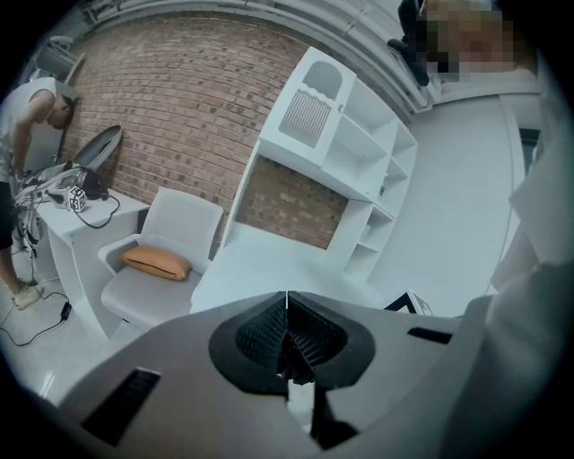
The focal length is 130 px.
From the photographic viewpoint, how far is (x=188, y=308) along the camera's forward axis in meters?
0.506

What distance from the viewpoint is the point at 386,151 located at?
652 millimetres

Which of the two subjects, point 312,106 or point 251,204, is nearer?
point 312,106

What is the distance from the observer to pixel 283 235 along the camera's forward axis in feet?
3.143

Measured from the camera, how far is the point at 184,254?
696 millimetres

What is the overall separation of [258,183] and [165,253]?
0.684 m

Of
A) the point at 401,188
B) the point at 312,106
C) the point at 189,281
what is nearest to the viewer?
the point at 312,106

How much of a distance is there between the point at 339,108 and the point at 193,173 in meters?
0.878

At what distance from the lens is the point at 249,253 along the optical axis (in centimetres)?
64.2

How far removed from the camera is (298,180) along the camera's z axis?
2.866 feet

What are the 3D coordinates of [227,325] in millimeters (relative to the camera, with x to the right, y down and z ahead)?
(-30, 51, 57)

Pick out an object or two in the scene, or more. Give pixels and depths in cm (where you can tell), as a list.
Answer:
- white desk (269, 269): 57.4 cm
- orange cushion (157, 262)

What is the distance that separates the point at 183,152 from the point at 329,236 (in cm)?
118.5

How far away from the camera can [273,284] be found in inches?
18.85

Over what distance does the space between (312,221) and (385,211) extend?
1.647 ft

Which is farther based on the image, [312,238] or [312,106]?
[312,238]

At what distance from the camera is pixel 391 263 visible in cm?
86.1

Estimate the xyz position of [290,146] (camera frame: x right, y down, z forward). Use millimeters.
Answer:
(15, -331, 509)
